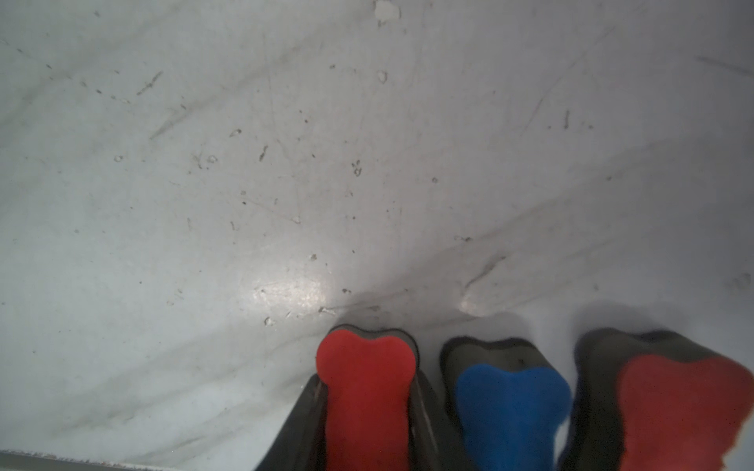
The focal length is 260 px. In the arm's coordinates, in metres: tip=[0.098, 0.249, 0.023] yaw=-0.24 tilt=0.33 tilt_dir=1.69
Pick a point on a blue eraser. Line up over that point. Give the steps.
Blue eraser: pixel (509, 399)
Spot straight below the gripper: (368, 386)
Offset right in the image ≈ 0.045 m
Offset up in the image ≈ 0.005 m (measured in the arm's xy plane; from this camera angle, the point appears below the landing spot)
Image right, in the arm's axes = (cos(yaw), sin(yaw)) = (cos(-0.24), sin(-0.24)) = (0.971, -0.238)
Image up, in the arm's axes = (-sin(yaw), cos(yaw)) = (0.238, 0.971)
Move = offset right × image right + offset up × image up = 0.045 × (0.971, -0.238) + 0.005 × (0.238, 0.971) = (0.045, -0.006) m
Target = tip + move = (0.098, 0.249) + (0.045, -0.006) = (0.143, 0.243) m
Distance to move = √(0.045² + (-0.006)²) = 0.045 m
Lined up already (within 0.02 m)? 0.045 ≥ 0.02, so no
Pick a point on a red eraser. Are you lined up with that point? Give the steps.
Red eraser: pixel (366, 358)
Spot straight below the gripper: (368, 386)
Offset right in the image ≈ 0.000 m
Offset up in the image ≈ 0.014 m
Image right, in the arm's axes = (cos(yaw), sin(yaw)) = (cos(-0.24), sin(-0.24)) = (0.971, -0.238)
Image up, in the arm's axes = (-sin(yaw), cos(yaw)) = (0.238, 0.971)
Move = offset right × image right + offset up × image up = 0.000 × (0.971, -0.238) + 0.014 × (0.238, 0.971) = (0.003, 0.014) m
Target = tip + move = (0.098, 0.249) + (0.003, 0.014) = (0.101, 0.263) m
Distance to move = √(0.003² + 0.014²) = 0.014 m
Lined up (within 0.02 m)? 0.014 < 0.02, so yes
